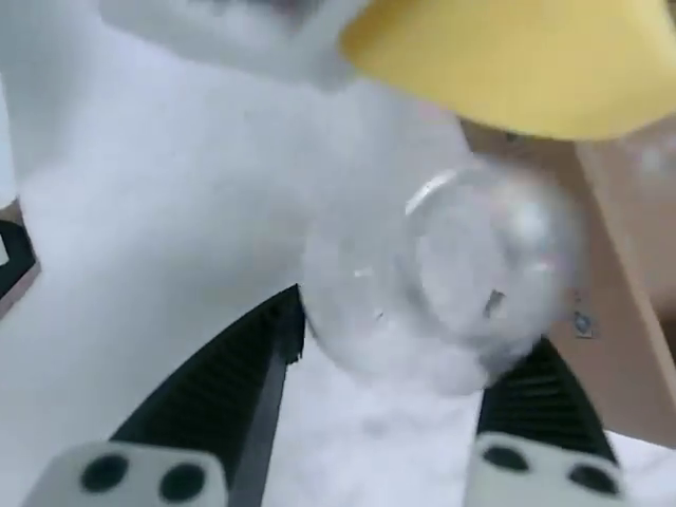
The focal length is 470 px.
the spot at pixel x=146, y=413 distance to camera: 3.4 inches
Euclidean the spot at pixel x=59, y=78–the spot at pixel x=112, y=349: 4.0 inches
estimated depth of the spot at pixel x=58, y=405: 6.1 inches
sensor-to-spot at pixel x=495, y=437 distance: 3.2 inches
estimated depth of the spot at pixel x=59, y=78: 6.9 inches
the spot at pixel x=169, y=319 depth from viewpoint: 6.5 inches
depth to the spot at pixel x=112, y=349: 6.3 inches
